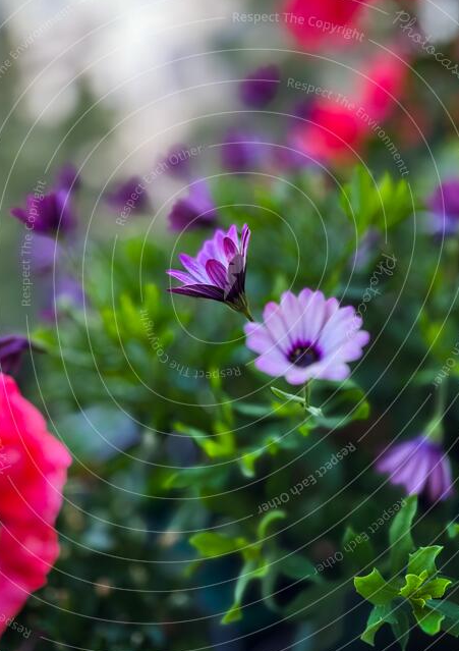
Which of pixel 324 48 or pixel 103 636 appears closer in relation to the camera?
pixel 103 636

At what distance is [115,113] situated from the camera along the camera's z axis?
2.85ft

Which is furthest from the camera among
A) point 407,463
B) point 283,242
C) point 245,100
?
point 245,100

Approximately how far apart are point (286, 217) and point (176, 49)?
35 centimetres

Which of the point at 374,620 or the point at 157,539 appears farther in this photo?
the point at 157,539

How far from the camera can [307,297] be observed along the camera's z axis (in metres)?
0.31

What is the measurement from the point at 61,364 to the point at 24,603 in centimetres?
12

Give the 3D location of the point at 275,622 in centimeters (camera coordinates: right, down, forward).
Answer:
(2, 14, 39)

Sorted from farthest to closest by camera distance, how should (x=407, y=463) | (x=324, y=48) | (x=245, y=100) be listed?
(x=324, y=48), (x=245, y=100), (x=407, y=463)

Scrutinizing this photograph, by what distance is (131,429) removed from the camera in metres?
0.44

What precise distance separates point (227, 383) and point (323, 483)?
73 mm

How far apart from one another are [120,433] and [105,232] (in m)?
0.29

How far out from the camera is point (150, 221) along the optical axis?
58cm

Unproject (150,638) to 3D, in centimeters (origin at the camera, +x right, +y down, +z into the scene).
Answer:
(-4, 15, 40)

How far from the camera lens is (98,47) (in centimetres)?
69

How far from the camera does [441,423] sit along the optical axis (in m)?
0.39

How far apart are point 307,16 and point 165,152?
140mm

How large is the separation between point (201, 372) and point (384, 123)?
0.29 meters

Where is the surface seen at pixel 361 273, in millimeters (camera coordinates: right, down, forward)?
(65, -25, 389)

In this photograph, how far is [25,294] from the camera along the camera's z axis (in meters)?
0.63

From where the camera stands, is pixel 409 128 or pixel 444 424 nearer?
pixel 444 424

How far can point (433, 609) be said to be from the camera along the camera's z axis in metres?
0.30

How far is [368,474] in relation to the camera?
381mm
